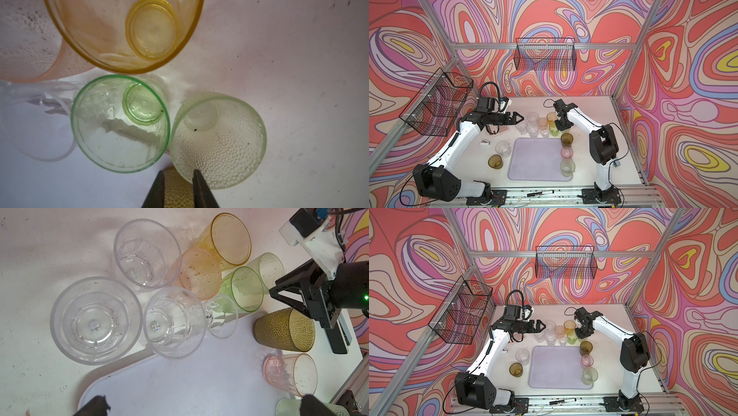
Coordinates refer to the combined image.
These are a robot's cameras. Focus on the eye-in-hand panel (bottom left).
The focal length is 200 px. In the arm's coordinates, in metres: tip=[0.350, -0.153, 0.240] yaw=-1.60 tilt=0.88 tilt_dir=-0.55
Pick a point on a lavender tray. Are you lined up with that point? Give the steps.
Lavender tray: at (178, 413)
Spot straight below the gripper: (118, 373)
Offset right in the picture ≈ 0.096 m
Offset up in the picture ≈ -0.060 m
Picture right, in the arm's axes = (cos(yaw), sin(yaw)) = (cos(-1.60), sin(-1.60)) = (-0.029, -1.000)
Picture up, in the arm's axes = (-sin(yaw), cos(yaw)) = (1.000, -0.029)
Move = offset right × picture right + offset up × picture up = 0.096 × (-0.029, -1.000) + (-0.060) × (1.000, -0.029) = (-0.063, -0.094) m
Goal = tip + move = (0.350, -0.153) + (-0.063, -0.094) = (0.287, -0.247) m
Length of the move = √((-0.063)² + (-0.094)²) = 0.113 m
Lined up (within 0.02 m)? 0.113 ≥ 0.02, so no
